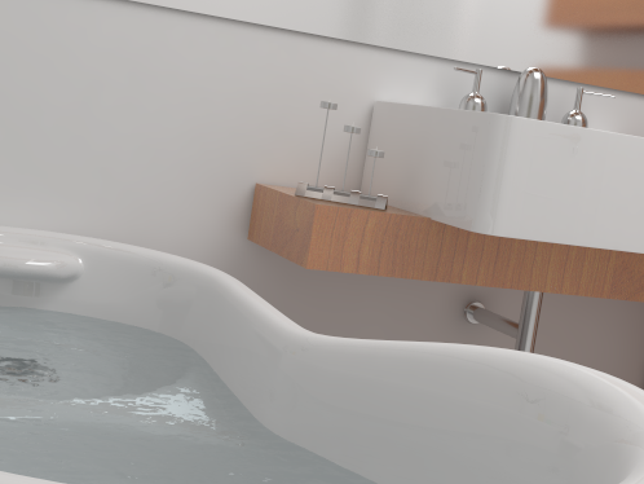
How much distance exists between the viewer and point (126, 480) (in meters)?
1.29

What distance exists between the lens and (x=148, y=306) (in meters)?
2.15

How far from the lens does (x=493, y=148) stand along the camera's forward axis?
205cm

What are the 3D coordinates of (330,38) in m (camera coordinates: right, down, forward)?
(0.02, -0.44, 2.47)

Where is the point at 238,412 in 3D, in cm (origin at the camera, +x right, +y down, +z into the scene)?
(-12, 24, 166)

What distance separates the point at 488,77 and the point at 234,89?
611mm

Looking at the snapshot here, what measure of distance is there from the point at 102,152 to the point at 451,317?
2.97 feet

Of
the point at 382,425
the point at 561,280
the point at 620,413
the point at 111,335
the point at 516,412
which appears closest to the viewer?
the point at 620,413

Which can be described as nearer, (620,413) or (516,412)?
(620,413)

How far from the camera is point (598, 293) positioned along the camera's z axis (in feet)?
7.85

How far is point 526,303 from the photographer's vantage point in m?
2.47

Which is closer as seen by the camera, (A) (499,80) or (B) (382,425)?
(B) (382,425)

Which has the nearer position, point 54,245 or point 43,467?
point 43,467

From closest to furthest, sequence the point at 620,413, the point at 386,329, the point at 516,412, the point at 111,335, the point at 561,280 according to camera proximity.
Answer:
the point at 620,413
the point at 516,412
the point at 111,335
the point at 561,280
the point at 386,329

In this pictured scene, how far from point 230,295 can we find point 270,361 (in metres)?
0.30

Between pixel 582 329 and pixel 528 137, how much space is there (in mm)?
912

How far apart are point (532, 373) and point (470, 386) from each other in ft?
0.32

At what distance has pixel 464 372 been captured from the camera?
134cm

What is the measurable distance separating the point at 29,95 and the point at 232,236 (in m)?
0.52

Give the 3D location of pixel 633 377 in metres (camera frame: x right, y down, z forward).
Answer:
(0.78, 0.34, 2.91)

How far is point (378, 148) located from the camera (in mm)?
2475

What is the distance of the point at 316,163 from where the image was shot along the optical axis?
98.5 inches

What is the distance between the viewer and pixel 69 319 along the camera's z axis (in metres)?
2.13
